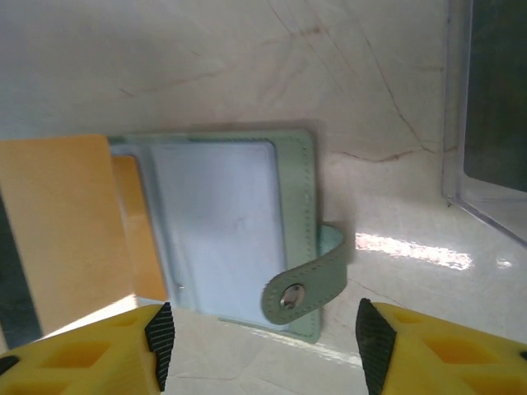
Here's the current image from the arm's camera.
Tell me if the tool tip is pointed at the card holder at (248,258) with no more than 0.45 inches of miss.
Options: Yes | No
No
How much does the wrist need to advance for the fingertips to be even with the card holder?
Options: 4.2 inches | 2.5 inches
2.5 inches
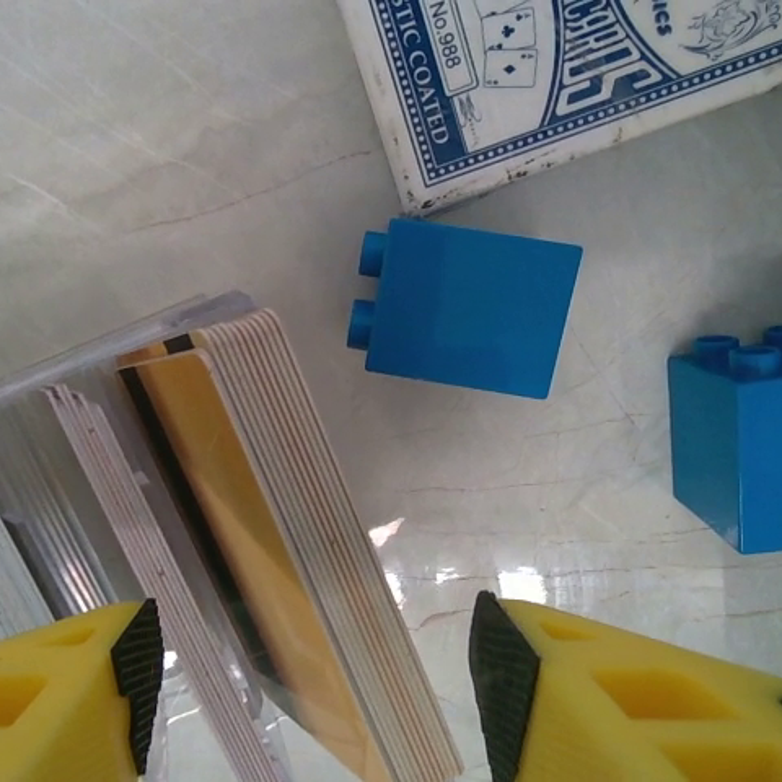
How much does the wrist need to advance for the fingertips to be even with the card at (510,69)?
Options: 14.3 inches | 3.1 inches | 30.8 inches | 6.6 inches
3.1 inches
